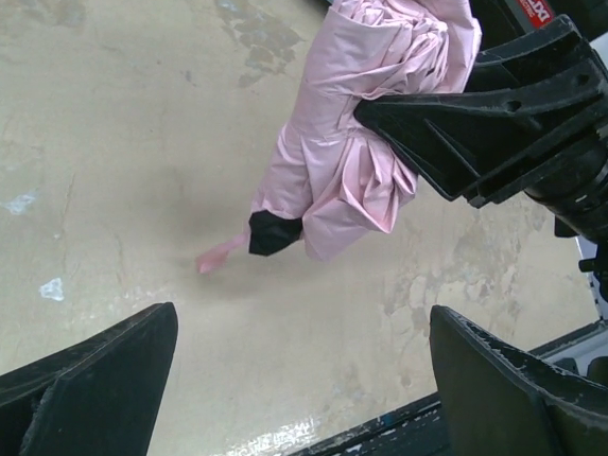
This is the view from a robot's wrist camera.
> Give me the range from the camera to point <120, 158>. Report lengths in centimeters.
Estimated at 40.1 centimeters.
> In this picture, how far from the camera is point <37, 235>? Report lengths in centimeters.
Maybe 35.4 centimeters.
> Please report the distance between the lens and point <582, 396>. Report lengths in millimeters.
It's about 72 millimeters away.
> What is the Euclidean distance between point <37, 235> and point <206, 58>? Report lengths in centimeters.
Somewhere around 23.6 centimeters.
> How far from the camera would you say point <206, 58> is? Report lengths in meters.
I'd say 0.470 meters.
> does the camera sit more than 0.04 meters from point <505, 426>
Yes
